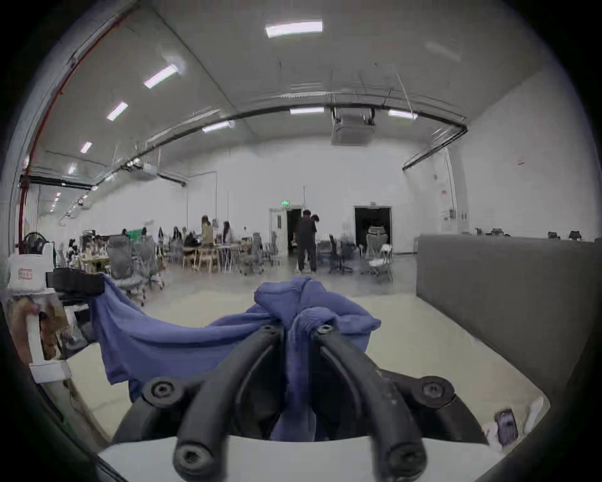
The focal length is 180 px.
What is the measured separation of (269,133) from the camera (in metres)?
6.53

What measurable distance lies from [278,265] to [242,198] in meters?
3.54

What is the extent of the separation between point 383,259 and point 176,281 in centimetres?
484.2

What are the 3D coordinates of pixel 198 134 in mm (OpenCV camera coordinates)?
(-4173, -4351, 5643)

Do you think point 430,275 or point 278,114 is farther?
point 278,114

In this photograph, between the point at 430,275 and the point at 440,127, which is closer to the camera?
the point at 430,275

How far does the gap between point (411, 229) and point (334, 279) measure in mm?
4876

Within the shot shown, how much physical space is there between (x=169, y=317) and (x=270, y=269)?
430.7cm

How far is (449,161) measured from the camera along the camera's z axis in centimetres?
503.3

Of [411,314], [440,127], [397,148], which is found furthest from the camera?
[397,148]

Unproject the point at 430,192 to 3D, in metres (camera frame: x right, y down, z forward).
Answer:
(5.693, -2.159, 6.335)

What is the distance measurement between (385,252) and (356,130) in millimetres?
2799

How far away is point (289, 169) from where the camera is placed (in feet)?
23.00

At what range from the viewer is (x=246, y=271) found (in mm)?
4731

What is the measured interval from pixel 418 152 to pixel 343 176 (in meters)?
3.89

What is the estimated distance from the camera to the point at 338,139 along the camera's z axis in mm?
3823

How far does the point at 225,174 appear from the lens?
7267mm

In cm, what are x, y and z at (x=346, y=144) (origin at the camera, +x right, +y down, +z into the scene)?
(115.4, -247.3, 404.4)

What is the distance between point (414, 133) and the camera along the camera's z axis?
560.1 centimetres

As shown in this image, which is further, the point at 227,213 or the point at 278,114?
the point at 227,213

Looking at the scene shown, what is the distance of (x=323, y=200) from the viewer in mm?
6962

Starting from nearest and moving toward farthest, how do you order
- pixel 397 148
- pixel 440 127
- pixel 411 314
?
pixel 411 314 → pixel 440 127 → pixel 397 148

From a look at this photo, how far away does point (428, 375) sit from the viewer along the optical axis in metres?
0.43
